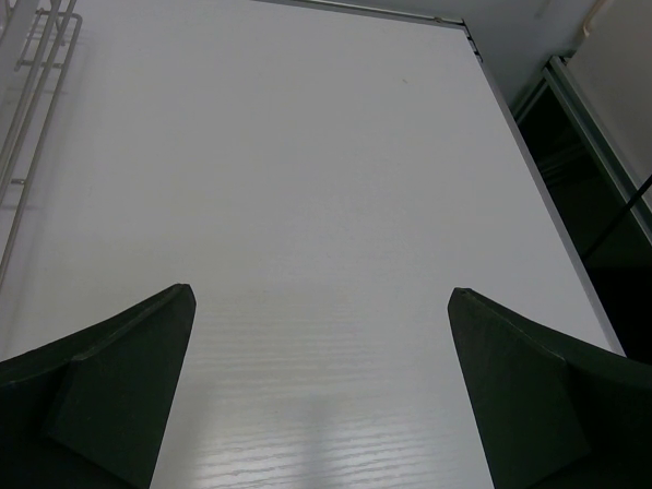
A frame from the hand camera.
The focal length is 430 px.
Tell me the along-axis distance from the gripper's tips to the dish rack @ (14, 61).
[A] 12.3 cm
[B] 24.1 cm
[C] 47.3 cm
B
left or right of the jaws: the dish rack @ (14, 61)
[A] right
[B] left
B
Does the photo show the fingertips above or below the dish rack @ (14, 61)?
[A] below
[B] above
A
